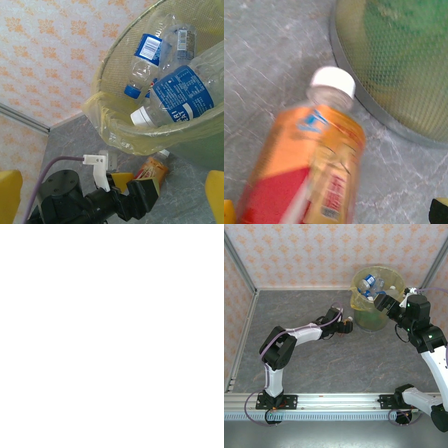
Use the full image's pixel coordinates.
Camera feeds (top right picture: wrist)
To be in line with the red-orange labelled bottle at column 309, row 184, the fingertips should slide 0.9 cm left.
